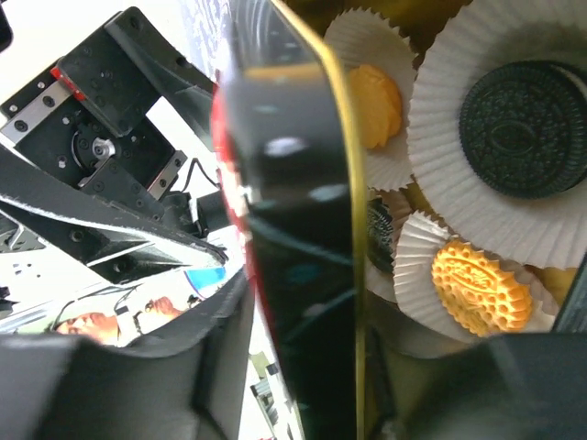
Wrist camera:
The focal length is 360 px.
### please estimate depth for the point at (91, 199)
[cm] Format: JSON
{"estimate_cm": 17.1}

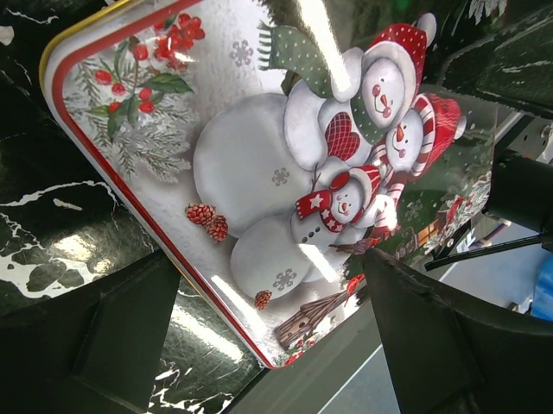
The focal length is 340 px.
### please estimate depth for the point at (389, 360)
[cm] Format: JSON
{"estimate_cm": 11.8}

